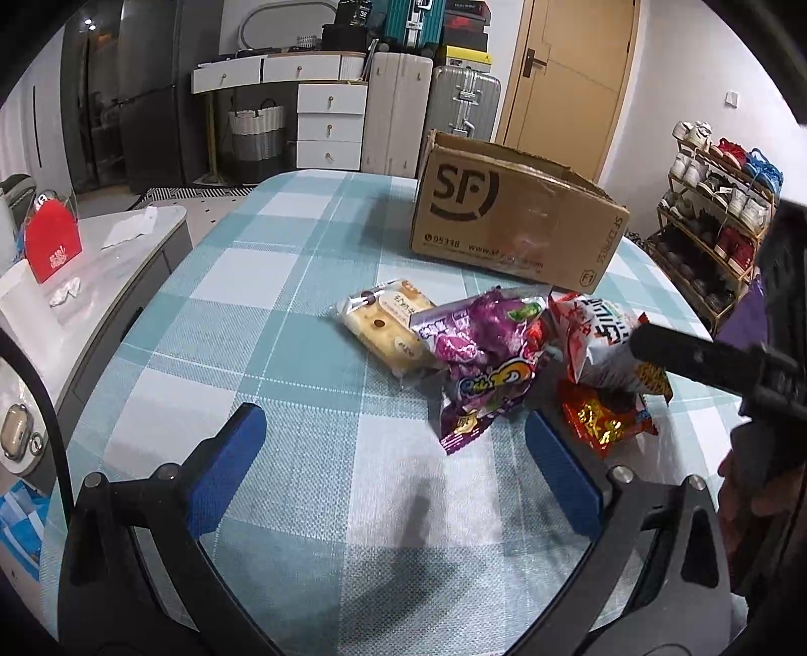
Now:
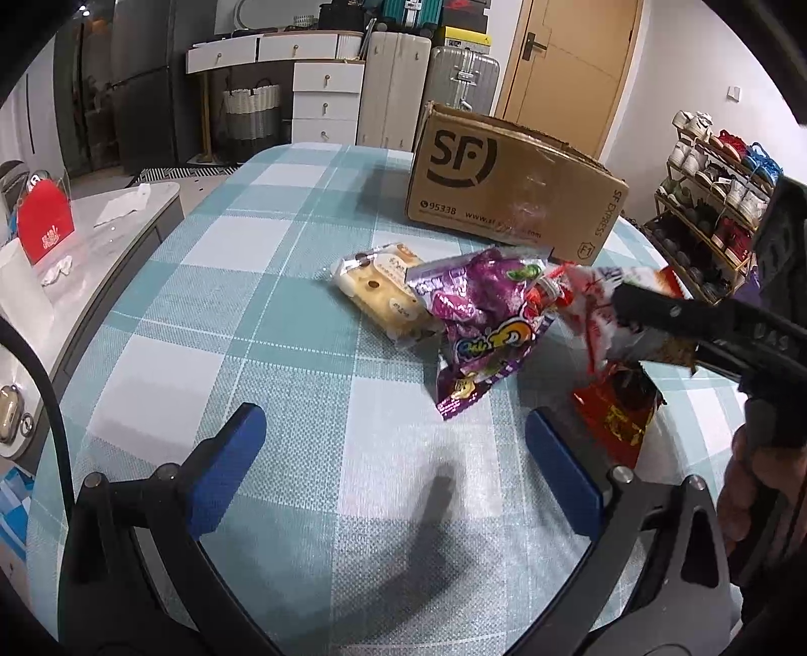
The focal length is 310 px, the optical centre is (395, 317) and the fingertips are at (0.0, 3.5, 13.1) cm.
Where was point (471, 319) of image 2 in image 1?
[473, 359]
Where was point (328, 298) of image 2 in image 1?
[335, 336]
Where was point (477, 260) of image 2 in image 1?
[479, 302]
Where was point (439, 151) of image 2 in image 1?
[442, 185]
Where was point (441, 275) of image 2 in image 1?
[444, 318]
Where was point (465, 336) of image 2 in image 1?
[468, 375]
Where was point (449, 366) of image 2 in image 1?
[452, 403]
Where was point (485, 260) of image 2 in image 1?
[487, 302]
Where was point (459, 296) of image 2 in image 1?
[461, 338]
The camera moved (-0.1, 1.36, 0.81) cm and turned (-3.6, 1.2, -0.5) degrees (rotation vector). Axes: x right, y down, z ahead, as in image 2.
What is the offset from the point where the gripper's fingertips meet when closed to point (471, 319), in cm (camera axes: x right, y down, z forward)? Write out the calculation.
In image 1: (473, 359)
Lens distortion: too large to triangulate
Depth ≈ 17.7 cm
Right of the camera = (x − centre x) × depth ÷ focal length = (471 − 395) × 17.7 ÷ 310 = 4.3 cm
Down from the camera = (y − centre y) × depth ÷ focal length = (319 − 317) × 17.7 ÷ 310 = 0.1 cm
From the fingertips = (right, down, depth) − fingertips = (4.3, 0.1, 17.7) − (0.0, 3.5, 13.1) = (4.3, -3.4, 4.6) cm
If I closed now, would that point be between the fingertips? no
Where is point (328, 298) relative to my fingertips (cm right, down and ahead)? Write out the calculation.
In image 1: (335, 336)
Lens distortion: small
With the camera's turn undone = (335, 336) rotated by (3.6, -1.2, 0.5) degrees = (328, 316)
Disparity in y = 316 − 298 = 18 px
Pixels from centre = 316 − 317 = -1 px
Depth = (focal length × move down − pixels from centre × move ahead) ÷ disparity = (310 × 1.36 − (-1) × 0.81) ÷ 18 = (421.6 − (-0.81)) ÷ 18 = 422.41 ÷ 18 = 23.5 cm
Right of the camera = (x − centre x) × depth ÷ focal length = (328 − 395) × 23.5 ÷ 310 = -5.1 cm
Down from the camera = (y − centre y) × depth ÷ focal length = (298 − 317) × 23.5 ÷ 310 = -1.4 cm
From the fingertips = (right, down, depth) − fingertips = (-5.1, -1.4, 23.5) − (0.0, 3.5, 13.1) = (-5.1, -4.9, 10.4) cm
If I closed now, would that point be between the fingertips? no
